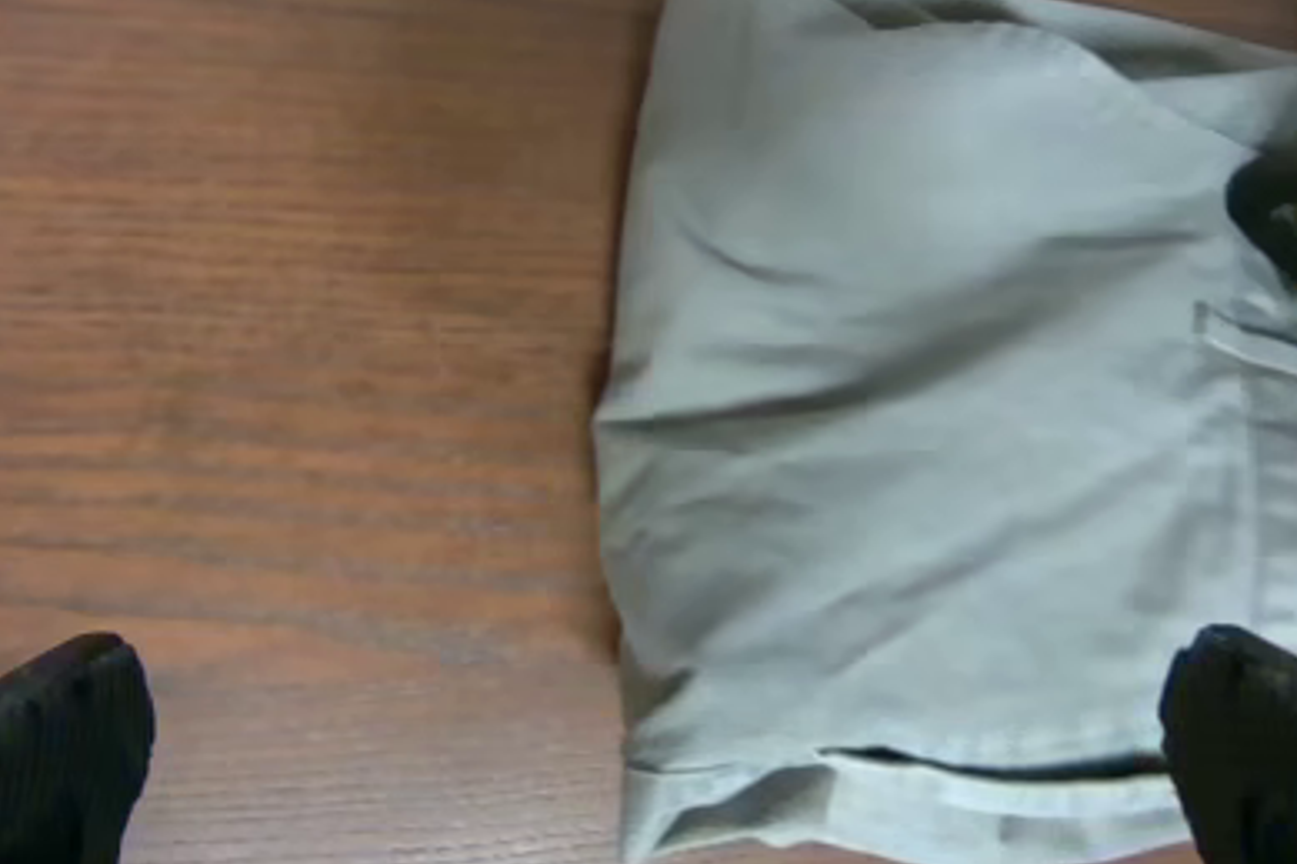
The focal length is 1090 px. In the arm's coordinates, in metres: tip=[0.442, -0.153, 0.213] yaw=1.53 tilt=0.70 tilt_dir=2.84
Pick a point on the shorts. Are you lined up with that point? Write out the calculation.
Shorts: at (988, 408)
Where the gripper would land if lowered vertically: (491, 587)
Gap right in the image ≈ 0.136 m
Gap up in the image ≈ 0.052 m
Image right, in the arm's axes = (cos(yaw), sin(yaw)) = (cos(1.53), sin(1.53)) = (0.041, 0.999)
Image up, in the arm's axes = (-sin(yaw), cos(yaw)) = (-0.999, 0.041)
Move = gap right * image right + gap up * image up = 0.136 * (0.041, 0.999) + 0.052 * (-0.999, 0.041) = (-0.046, 0.138) m
Goal = tip + move = (0.442, -0.153) + (-0.046, 0.138) = (0.396, -0.015) m
Distance to move = sqrt((-0.046)^2 + 0.138^2) = 0.145 m
Lined up (within 0.02 m)? 0.145 >= 0.02, so no
